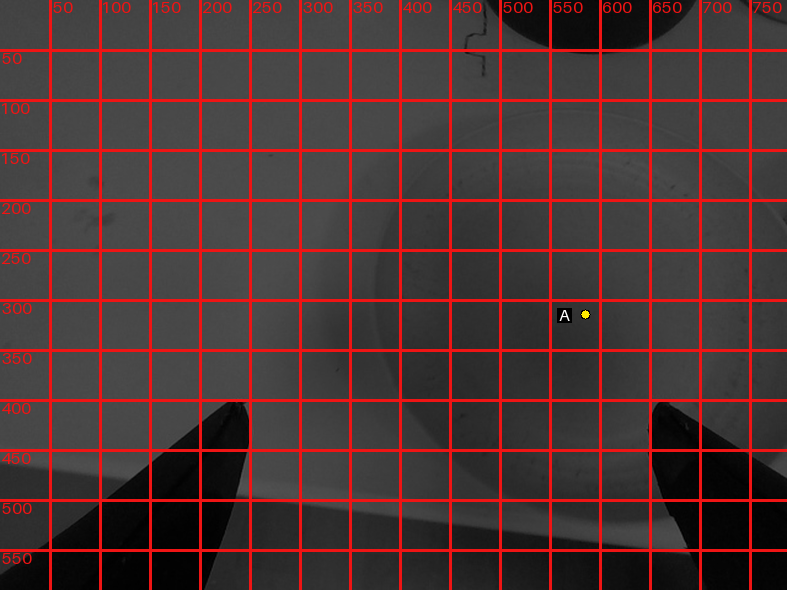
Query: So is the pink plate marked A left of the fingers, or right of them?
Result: Right.
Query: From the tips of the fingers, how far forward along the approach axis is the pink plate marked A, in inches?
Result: ~6.0 inches.
